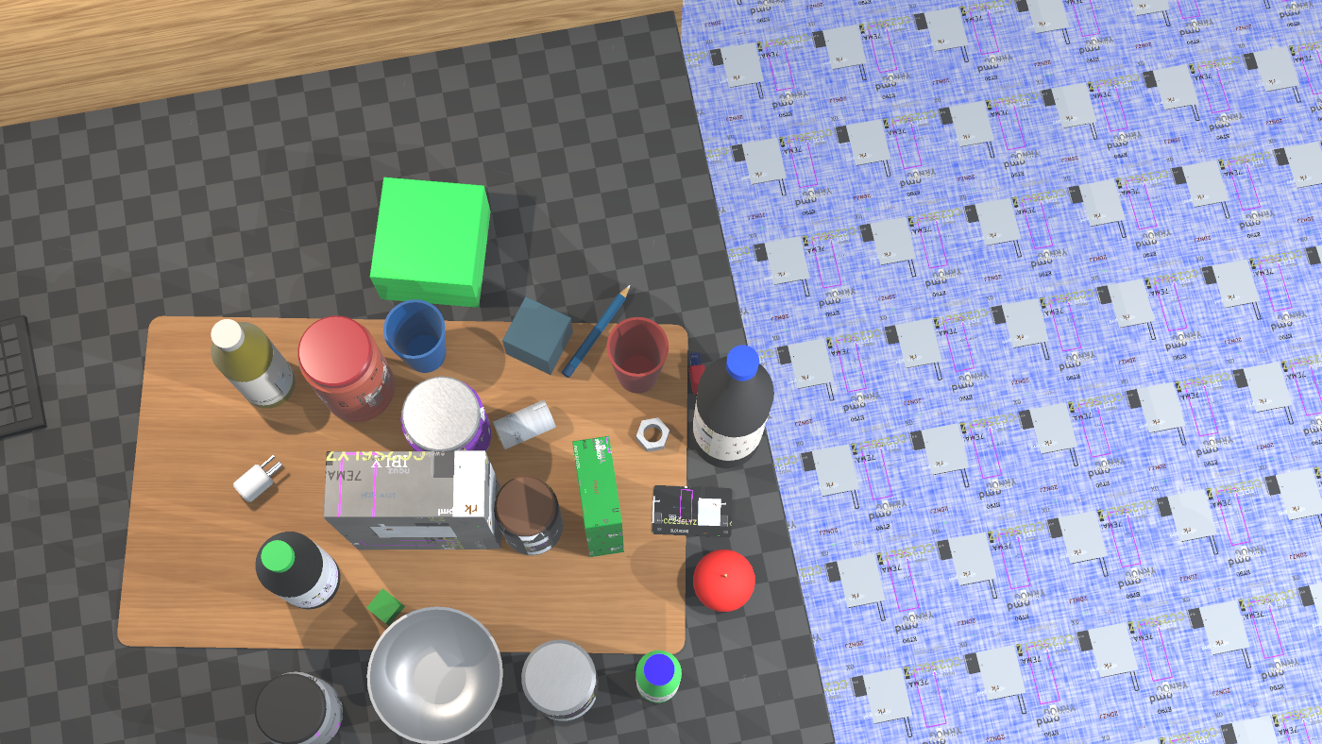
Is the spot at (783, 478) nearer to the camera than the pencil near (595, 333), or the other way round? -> the pencil near (595, 333)
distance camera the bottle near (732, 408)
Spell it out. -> five feet
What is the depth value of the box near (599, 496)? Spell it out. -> five feet
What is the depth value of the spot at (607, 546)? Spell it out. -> five feet
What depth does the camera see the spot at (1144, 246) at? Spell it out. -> eight feet
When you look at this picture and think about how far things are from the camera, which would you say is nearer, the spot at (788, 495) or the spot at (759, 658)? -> the spot at (759, 658)
